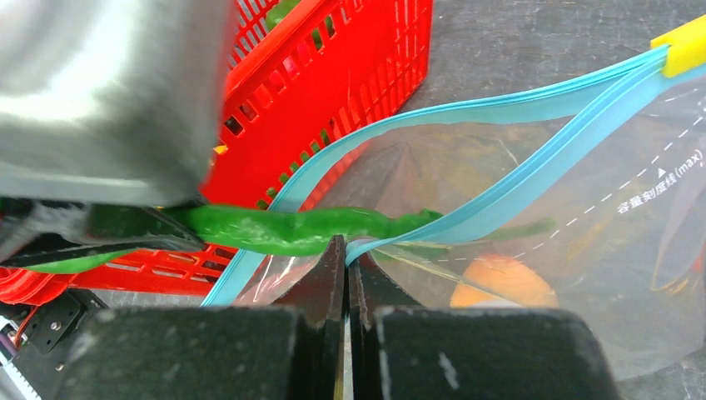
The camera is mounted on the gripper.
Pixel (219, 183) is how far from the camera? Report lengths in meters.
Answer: about 0.280 meters
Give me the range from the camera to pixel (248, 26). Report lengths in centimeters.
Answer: about 53.0 centimeters
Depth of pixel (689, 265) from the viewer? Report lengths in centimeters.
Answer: about 29.0 centimeters
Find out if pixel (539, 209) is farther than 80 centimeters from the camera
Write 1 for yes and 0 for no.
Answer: 0
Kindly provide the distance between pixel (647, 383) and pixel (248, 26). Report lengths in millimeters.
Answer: about 615 millimeters
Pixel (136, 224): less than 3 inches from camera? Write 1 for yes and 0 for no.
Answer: 0
